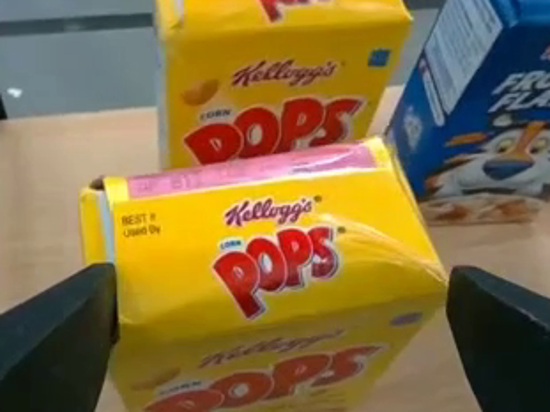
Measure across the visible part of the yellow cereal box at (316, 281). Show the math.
Physical size: about 6.5 cm
Edges: (121, 323), (436, 256)
Apparent size = sqrt((436 - 121)^2 + (323 - 256)^2) = 322 px
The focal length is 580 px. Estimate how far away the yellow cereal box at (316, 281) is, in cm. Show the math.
Depth = focal length * physical size / apparent size = 580 * 6.5 / 322 = 11.7 cm
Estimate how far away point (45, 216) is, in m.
0.256
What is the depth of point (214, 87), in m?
0.173
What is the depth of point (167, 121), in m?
0.182
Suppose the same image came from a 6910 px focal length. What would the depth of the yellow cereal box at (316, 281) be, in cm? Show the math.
Depth = focal length * physical size / apparent size = 6910 * 6.5 / 322 = 139.5 cm
